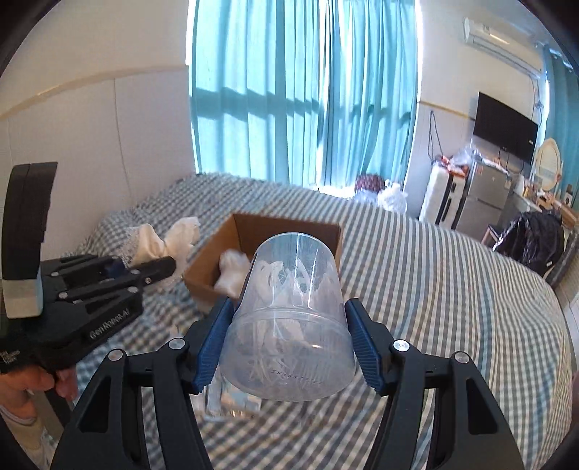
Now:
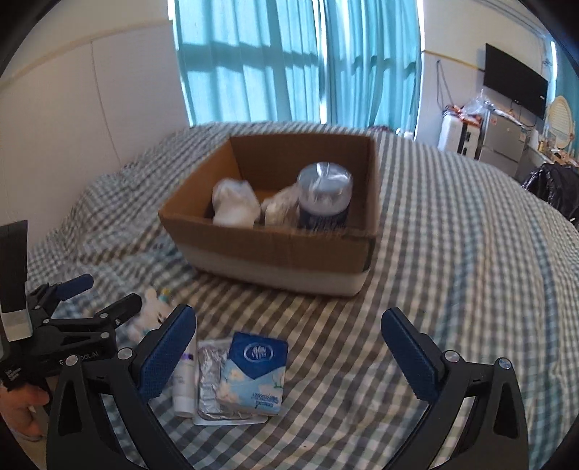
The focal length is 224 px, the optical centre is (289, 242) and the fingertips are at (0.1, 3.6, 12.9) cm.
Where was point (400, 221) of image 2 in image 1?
[358, 289]
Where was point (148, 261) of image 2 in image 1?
[167, 304]
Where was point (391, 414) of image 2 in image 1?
[331, 421]
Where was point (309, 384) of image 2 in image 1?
[279, 398]
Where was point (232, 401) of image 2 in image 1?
[230, 403]
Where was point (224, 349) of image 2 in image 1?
[225, 372]
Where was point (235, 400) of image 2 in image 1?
[232, 402]
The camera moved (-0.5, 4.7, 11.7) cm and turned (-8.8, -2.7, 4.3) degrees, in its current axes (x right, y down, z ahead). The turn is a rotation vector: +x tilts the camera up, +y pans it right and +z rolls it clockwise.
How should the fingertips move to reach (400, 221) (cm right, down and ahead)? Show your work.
Same point in image 1: (358, 289)
Lens distortion: too large to triangulate
Depth by eye ≈ 30.0 cm
Right of the camera ≈ 16.4 cm
Down from the camera ≈ -3.1 cm
From the fingertips = (right, down, depth) − fingertips = (16.4, -3.1, 30.0) − (0.1, 3.6, 12.9) = (16.3, -6.7, 17.1) cm
Between the fingers? no
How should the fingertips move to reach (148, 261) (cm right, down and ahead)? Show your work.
Same point in image 1: (167, 304)
Lens distortion: significant, but it mostly cancels in the depth
Without the rotation = (167, 304) rotated by (8.8, 2.7, -4.3) degrees = (187, 275)
Parallax in x = 187 − 148 = 39 px
Pixels from centre = 187 − 289 = -102 px
Depth = (focal length × move right − pixels from centre × move ahead) / parallax = (224 × (-0.5) − (-102) × 11.7) / 39 = (-112 − (-1193.4)) / 39 = 1081.4 / 39 = 27.7 cm
Right of the camera ≈ -20.3 cm
Down from the camera ≈ 2.7 cm
From the fingertips = (right, down, depth) − fingertips = (-20.3, 2.7, 27.7) − (0.1, 3.6, 12.9) = (-20.4, -0.9, 14.8) cm
Between the fingers? no
